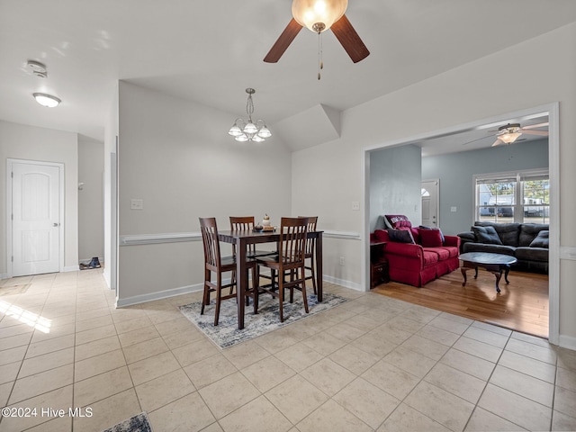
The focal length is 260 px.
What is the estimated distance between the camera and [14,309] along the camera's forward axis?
3.11 m

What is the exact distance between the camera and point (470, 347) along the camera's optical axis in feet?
7.28

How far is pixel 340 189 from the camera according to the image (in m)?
4.15

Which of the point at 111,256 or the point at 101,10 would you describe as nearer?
the point at 101,10

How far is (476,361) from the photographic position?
6.63 feet

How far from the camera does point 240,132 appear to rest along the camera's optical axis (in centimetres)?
326

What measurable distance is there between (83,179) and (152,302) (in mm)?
4122

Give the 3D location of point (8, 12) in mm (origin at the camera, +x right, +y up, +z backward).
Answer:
(-2216, 1616, -2029)

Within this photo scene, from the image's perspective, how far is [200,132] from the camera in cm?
384

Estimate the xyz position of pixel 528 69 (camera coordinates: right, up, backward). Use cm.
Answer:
(226, 138, -241)

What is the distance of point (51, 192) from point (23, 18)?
386 centimetres

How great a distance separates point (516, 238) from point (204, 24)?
6892 millimetres

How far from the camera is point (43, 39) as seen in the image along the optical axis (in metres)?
2.36

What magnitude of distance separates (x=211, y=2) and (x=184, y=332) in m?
2.87

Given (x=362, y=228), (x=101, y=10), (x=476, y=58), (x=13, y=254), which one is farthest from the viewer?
(x=13, y=254)

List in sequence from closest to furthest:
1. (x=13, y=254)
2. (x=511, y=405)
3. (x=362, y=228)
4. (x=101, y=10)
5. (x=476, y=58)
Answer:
(x=511, y=405)
(x=101, y=10)
(x=476, y=58)
(x=362, y=228)
(x=13, y=254)

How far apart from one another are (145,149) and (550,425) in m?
4.32

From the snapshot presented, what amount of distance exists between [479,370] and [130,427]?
7.67ft

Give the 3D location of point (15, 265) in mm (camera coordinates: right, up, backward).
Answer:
(-4887, -897, -4594)

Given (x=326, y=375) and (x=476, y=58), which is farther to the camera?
(x=476, y=58)

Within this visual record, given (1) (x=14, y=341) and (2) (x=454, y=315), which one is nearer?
(1) (x=14, y=341)

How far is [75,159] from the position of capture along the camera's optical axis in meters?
5.11

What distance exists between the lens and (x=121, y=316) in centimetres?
292
